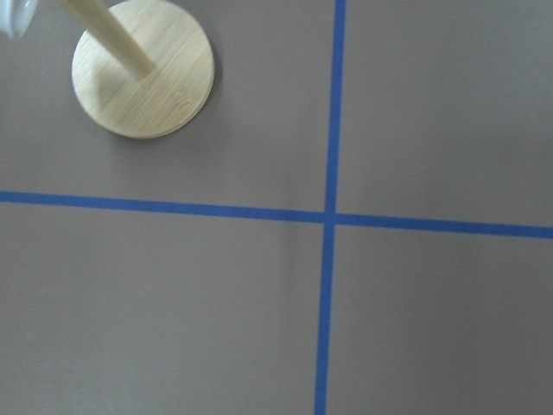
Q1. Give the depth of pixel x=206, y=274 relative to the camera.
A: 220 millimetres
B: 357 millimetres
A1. B

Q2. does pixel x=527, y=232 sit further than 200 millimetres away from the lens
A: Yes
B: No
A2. A

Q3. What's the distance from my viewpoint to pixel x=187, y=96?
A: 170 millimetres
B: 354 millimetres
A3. B

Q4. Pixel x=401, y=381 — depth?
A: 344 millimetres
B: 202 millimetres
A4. A

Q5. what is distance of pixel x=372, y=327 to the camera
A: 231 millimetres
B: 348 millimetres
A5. B

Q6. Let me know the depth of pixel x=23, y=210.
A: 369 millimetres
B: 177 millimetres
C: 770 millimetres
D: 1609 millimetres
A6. A

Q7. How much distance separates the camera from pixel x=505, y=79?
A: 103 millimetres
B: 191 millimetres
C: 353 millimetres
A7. C

